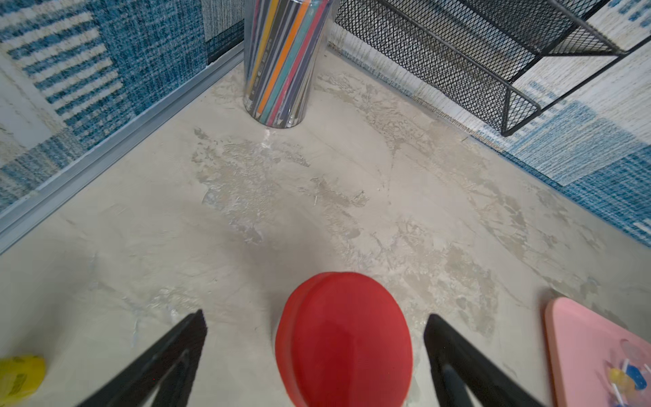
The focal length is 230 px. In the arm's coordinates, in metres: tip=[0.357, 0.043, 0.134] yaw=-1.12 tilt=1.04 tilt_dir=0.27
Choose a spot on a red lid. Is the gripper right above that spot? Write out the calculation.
Red lid: at (343, 338)
Where the gripper would land: (306, 328)
Gap right in the image ≈ 0.018 m
Gap up in the image ≈ -0.004 m
Image right, in the arm's axes = (cos(yaw), sin(yaw)) = (cos(-1.12), sin(-1.12)) = (0.436, -0.900)
Image up, in the arm's axes = (-sin(yaw), cos(yaw)) = (0.900, 0.436)
Move = gap right × image right + gap up × image up = 0.018 × (0.436, -0.900) + (-0.004) × (0.900, 0.436) = (0.004, -0.018) m
New position = tip + move = (0.357, 0.043) + (0.004, -0.018) = (0.361, 0.025) m
Length of the move = √(0.004² + (-0.018)²) = 0.018 m
Lined up (within 0.02 m)? 0.018 < 0.02, so yes
